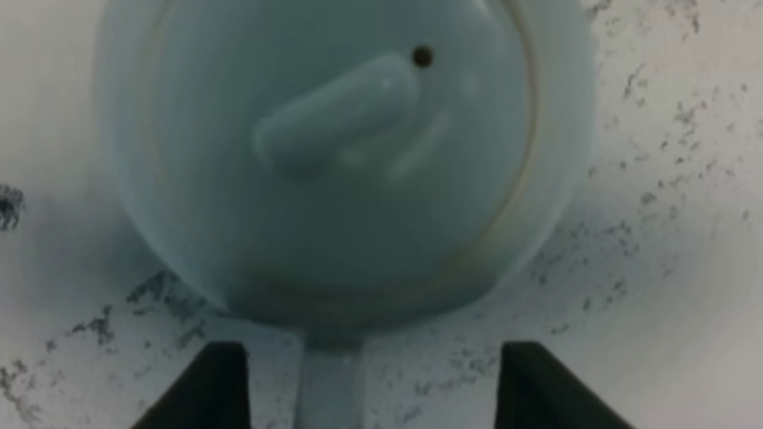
the loop handle lateral side vs the fingertips: Left
end effector approach distance the loop handle: 3.9 cm
up/down move to align with the loop handle (tool frame): Down by 4.3 cm
